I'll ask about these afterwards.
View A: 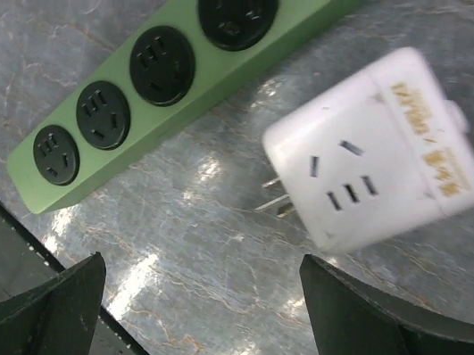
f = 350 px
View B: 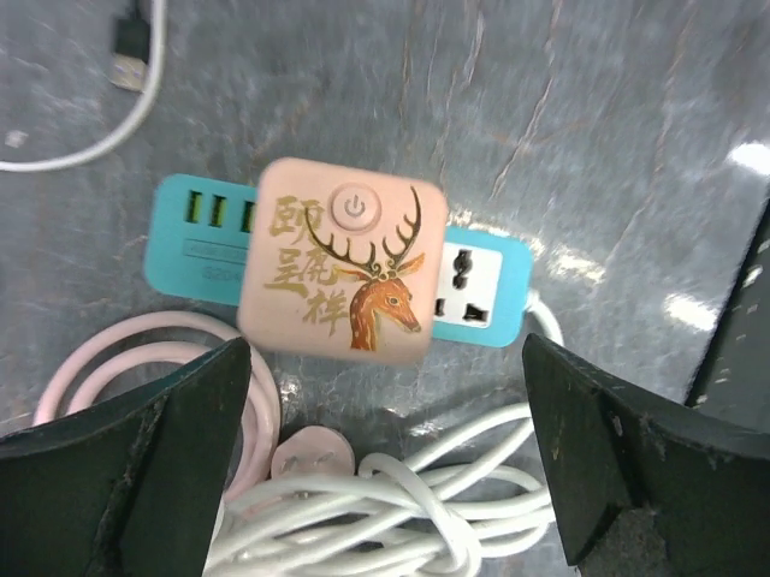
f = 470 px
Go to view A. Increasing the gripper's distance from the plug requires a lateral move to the left.
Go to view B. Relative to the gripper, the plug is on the left.
